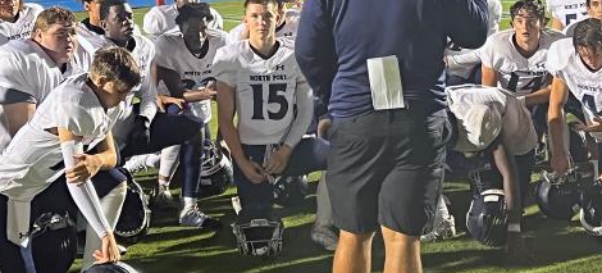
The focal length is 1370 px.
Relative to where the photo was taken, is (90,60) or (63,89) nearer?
(63,89)

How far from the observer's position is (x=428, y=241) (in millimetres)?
7620

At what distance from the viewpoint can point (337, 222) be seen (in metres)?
5.42

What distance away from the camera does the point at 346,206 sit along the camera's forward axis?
17.5ft

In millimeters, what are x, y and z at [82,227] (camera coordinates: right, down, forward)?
(-1187, 494, 7448)

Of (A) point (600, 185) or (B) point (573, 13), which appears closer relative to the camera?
(A) point (600, 185)

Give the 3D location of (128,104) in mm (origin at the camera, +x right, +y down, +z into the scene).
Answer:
(-930, -173, 7385)

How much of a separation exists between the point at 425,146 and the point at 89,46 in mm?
3350

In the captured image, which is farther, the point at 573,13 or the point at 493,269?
the point at 573,13

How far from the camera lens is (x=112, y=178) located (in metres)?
6.80

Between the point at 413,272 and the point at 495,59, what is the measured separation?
345 centimetres

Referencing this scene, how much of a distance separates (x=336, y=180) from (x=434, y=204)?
0.40 m

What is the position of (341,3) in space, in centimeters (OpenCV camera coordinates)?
(16, -52, 529)

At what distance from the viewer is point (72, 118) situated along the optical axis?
20.1 ft

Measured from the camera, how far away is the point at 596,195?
24.0 feet

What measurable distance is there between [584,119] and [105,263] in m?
3.42

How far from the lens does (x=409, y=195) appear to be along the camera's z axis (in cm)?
522

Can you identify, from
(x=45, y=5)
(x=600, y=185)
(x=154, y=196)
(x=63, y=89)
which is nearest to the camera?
(x=63, y=89)

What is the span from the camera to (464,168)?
816 cm

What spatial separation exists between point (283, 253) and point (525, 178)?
140cm

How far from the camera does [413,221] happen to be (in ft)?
17.2

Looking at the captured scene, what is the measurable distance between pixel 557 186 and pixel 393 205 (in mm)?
2770

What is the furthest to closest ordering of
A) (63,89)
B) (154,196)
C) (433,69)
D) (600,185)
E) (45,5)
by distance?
(45,5) > (154,196) > (600,185) > (63,89) > (433,69)
